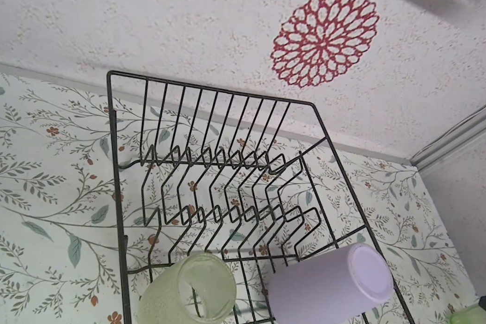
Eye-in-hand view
Prompt: What sign is the frosted cup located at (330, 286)'s horizontal offset from centre if rightward counts as positive, negative or positive?
Response: positive

Prompt: If the frosted cup must end up exactly halfway across the photo, which way does it travel, right or left?
Response: left

